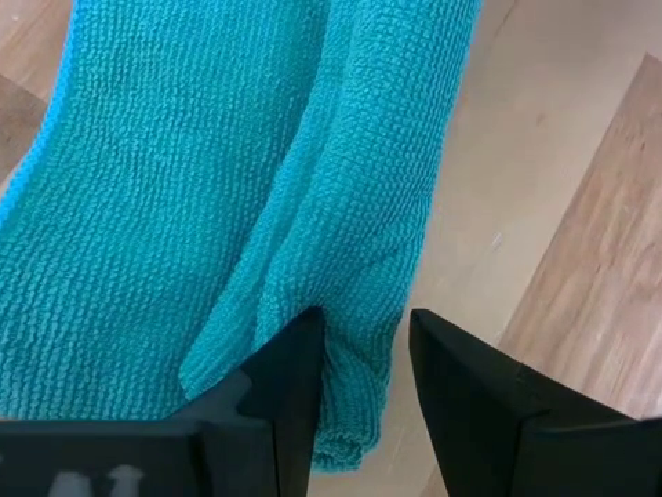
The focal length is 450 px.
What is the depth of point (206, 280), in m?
0.107
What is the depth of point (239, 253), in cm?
10.9
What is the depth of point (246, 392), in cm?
6.5
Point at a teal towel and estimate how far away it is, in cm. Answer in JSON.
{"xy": [213, 207], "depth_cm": 10.9}
